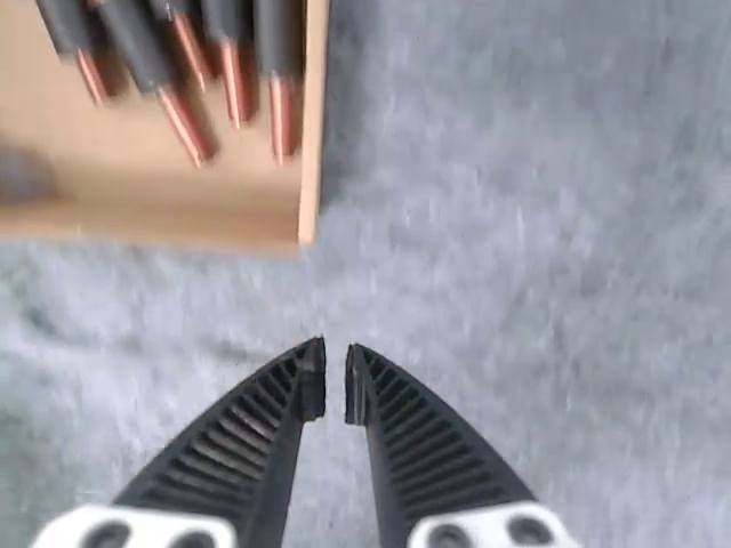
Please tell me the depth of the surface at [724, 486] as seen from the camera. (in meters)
0.266 meters.
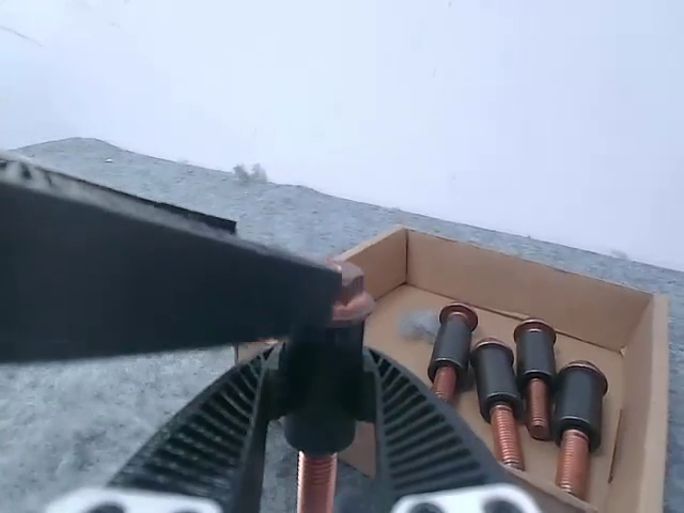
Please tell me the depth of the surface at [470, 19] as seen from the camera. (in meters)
0.381 meters.
